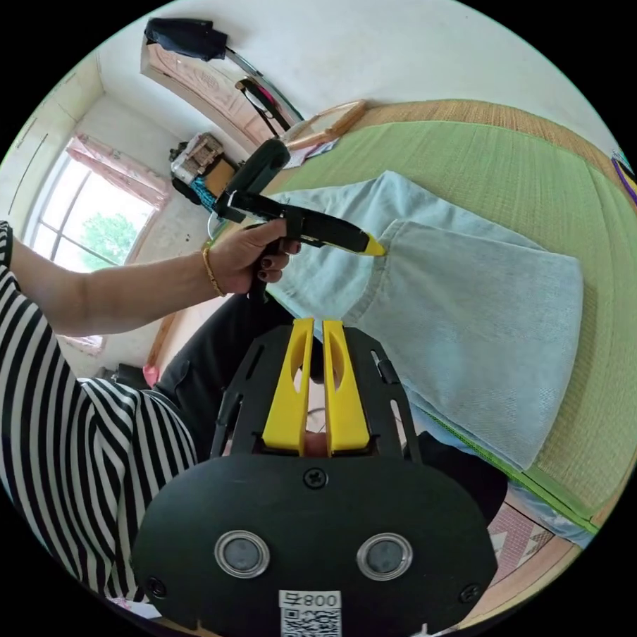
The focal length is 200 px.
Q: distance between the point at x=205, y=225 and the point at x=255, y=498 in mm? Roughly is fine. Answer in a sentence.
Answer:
The point at x=255, y=498 lies at a distance from the point at x=205, y=225 of about 4134 millimetres.
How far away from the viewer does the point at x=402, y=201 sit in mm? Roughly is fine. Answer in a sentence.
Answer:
The point at x=402, y=201 has a depth from the camera of 391 millimetres.
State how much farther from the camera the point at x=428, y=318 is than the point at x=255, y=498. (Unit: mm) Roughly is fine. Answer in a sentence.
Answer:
Compared with the point at x=255, y=498, the point at x=428, y=318 is farther from the lens by 254 millimetres.
